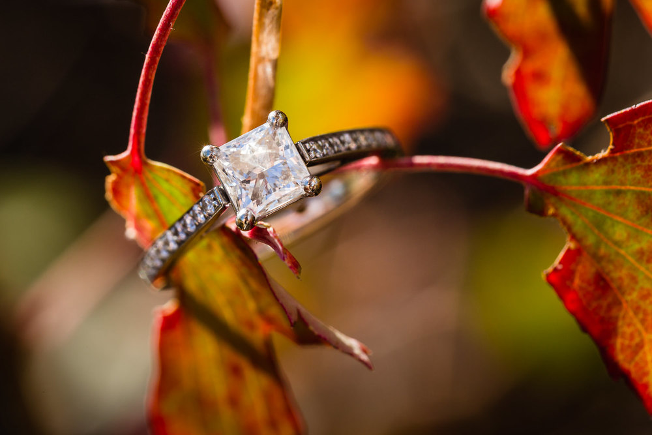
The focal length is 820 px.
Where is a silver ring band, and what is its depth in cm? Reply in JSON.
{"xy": [220, 200], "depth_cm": 5.5}
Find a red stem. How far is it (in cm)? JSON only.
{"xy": [452, 167], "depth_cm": 6.2}
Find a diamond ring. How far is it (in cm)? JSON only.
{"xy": [262, 182], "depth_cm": 5.6}
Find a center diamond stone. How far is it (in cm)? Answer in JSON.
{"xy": [261, 171], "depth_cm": 5.6}
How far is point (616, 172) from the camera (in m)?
0.058
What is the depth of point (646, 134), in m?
0.056
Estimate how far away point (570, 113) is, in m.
0.069
